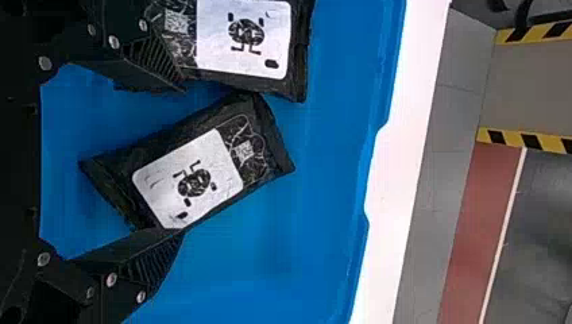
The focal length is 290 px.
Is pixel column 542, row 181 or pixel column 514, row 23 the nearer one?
From the camera's viewpoint, the closer of pixel column 542, row 181 and pixel column 514, row 23 is pixel column 514, row 23.
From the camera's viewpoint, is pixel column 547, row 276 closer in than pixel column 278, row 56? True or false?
False.
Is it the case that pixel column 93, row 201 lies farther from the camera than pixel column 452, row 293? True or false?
False.
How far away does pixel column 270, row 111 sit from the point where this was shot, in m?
The estimated depth of pixel column 270, row 111 from the camera is 0.24 meters.
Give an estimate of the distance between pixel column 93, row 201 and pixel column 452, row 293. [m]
In the real scene, pixel column 93, row 201 and pixel column 452, row 293 are separated by 2.87 meters, point to point.
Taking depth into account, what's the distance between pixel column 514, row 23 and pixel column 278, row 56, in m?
Pixel column 514, row 23 and pixel column 278, row 56 are 2.54 meters apart.
